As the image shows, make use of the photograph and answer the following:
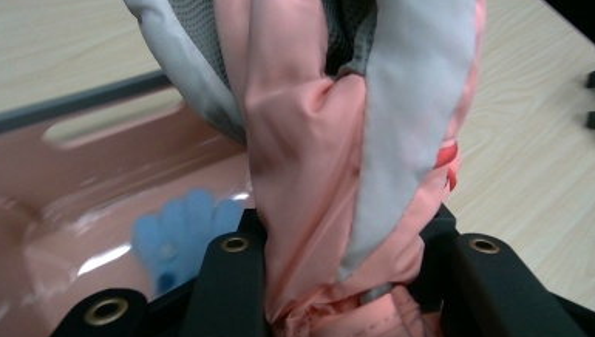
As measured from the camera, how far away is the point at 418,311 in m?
0.07

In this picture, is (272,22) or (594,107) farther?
(594,107)

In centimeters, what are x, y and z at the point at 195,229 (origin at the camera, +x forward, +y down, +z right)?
(24.1, 4.4, -7.3)

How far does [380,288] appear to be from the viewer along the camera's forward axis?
7.3 centimetres

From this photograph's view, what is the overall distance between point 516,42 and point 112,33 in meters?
0.52

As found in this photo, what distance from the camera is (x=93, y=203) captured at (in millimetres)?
247

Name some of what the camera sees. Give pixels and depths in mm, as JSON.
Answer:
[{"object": "glove", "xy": [345, 163], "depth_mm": 67}]

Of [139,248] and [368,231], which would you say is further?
[139,248]

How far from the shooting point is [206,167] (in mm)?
279

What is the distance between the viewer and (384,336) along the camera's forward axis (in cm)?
6.8

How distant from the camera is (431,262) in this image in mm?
78

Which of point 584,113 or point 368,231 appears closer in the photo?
point 368,231

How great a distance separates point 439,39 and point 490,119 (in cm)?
37.9

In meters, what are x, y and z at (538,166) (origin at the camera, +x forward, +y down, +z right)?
(0.363, -0.003, 0.269)

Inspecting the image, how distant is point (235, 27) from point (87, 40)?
1.037ft

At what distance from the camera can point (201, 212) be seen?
246 mm

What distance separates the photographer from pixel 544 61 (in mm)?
462
